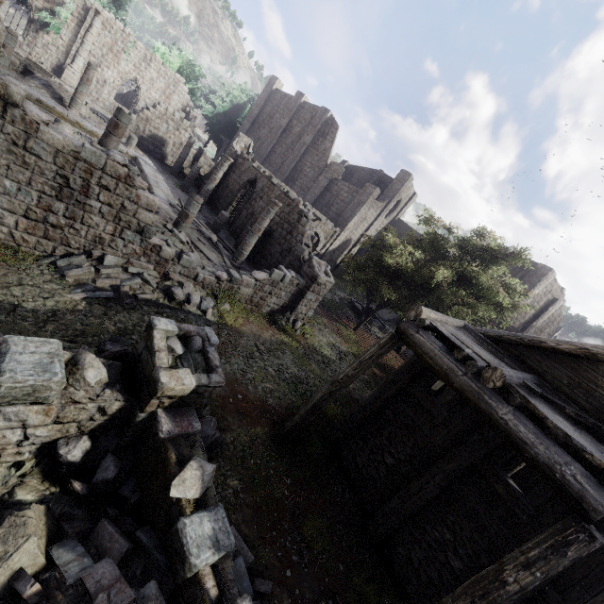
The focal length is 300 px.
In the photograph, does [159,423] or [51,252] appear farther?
[51,252]

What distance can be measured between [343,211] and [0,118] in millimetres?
27389

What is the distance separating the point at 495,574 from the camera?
15.5 ft

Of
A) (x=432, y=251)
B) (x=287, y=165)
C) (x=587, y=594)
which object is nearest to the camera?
(x=587, y=594)

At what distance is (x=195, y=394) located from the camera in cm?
552

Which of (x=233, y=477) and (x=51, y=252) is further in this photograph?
(x=51, y=252)

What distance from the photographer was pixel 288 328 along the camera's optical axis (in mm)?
15211

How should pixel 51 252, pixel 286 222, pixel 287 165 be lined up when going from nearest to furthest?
pixel 51 252, pixel 286 222, pixel 287 165

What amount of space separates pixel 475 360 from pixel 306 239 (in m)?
12.0

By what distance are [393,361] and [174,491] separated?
65.5ft

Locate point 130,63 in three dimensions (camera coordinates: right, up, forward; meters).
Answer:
(-16.13, 22.44, 28.44)

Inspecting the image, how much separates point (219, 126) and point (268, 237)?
30.7m

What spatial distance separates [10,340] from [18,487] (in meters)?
2.26

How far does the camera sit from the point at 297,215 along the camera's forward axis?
1742cm

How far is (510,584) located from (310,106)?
39.6m

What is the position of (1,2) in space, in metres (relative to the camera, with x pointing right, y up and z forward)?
(-7.41, 7.38, 7.44)

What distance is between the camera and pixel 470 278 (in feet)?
69.2

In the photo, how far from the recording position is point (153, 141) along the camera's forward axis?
24.9m

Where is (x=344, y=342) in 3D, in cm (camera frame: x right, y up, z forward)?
(271, -254, 1909)

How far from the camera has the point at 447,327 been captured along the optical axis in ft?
25.8

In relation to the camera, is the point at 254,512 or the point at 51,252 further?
the point at 51,252

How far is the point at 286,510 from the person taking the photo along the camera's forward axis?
700 centimetres

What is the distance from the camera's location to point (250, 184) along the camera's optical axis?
2178 centimetres
